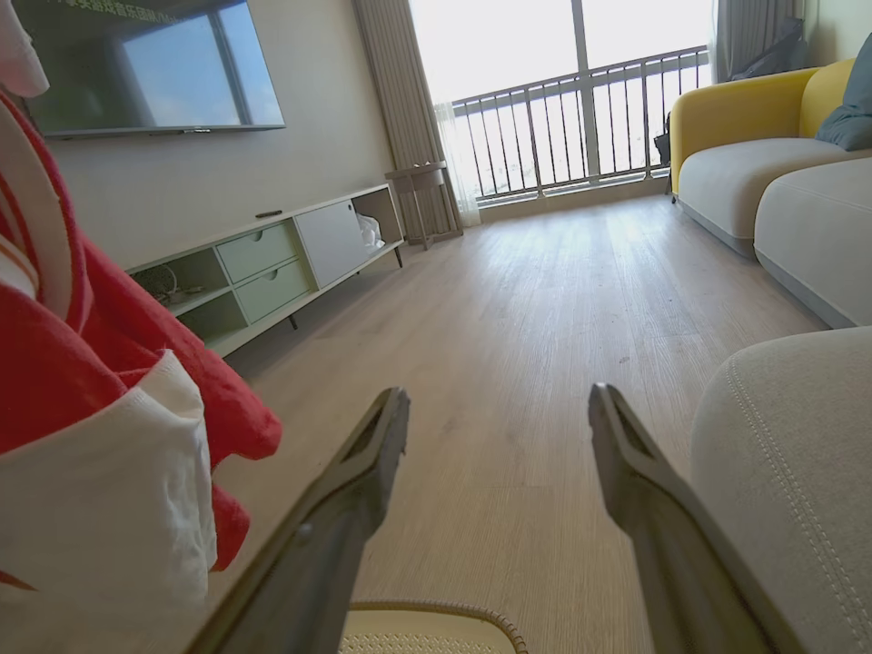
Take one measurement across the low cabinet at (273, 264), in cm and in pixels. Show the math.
True span ≈ 37.0 cm
Endpoints: (256, 223), (293, 314)
Span in the image = √((293 − 256)² + (314 − 223)²) = 98 px
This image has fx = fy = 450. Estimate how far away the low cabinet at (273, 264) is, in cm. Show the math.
Depth = focal length × true span / span in the image = 450 × 37.0 / 98 = 169.9 cm
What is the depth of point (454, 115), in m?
3.540
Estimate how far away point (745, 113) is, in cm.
233.4
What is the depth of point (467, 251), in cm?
291.0
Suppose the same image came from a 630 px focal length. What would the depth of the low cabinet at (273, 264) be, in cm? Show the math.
Depth = focal length × true span / span in the image = 630 × 37.0 / 98 = 237.9 cm
